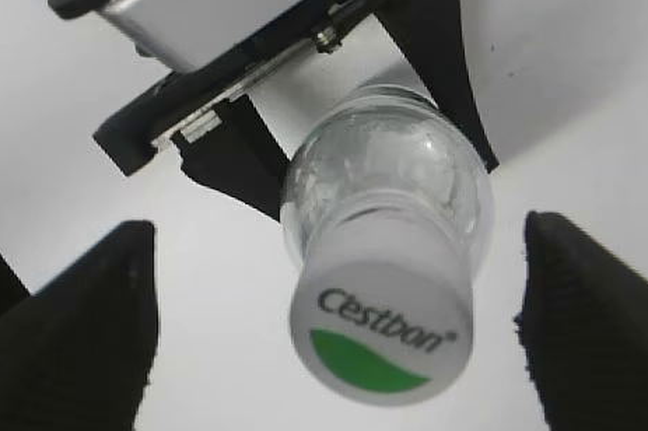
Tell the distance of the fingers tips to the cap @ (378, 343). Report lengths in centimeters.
1.4 centimeters
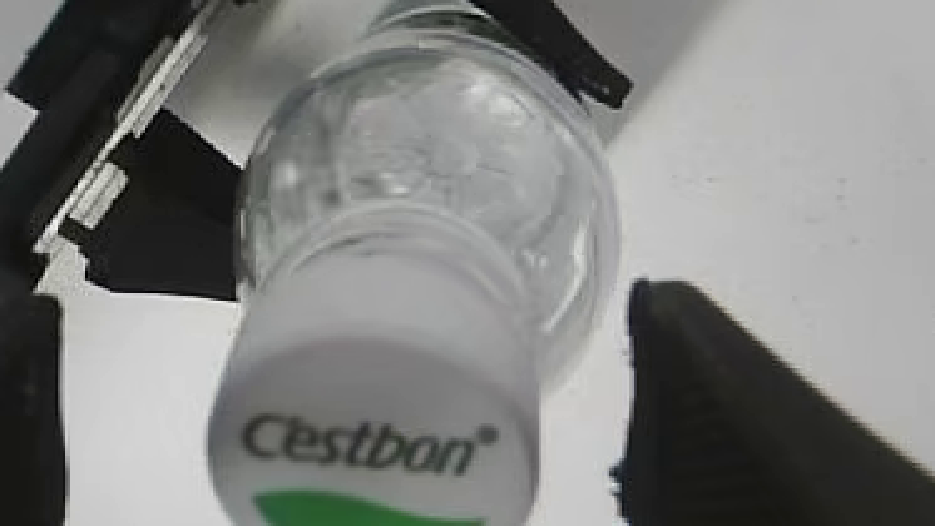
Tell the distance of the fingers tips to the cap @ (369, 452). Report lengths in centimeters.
1.0 centimeters
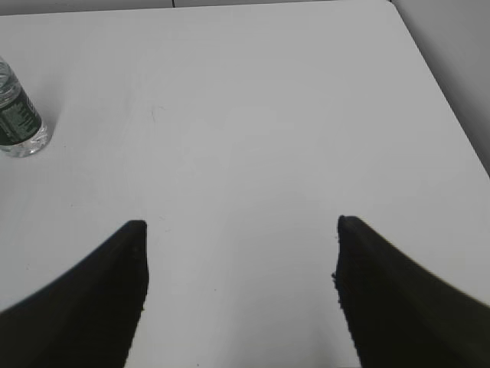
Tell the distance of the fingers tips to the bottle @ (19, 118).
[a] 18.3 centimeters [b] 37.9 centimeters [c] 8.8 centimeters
[b] 37.9 centimeters
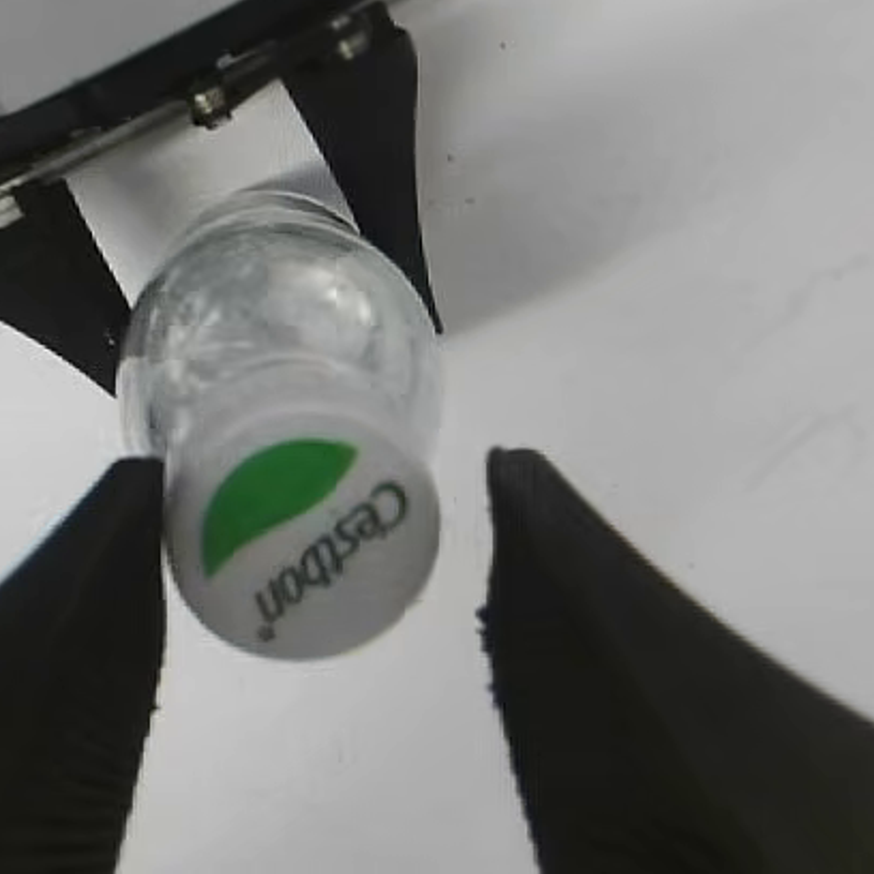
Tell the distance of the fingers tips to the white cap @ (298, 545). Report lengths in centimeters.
0.7 centimeters
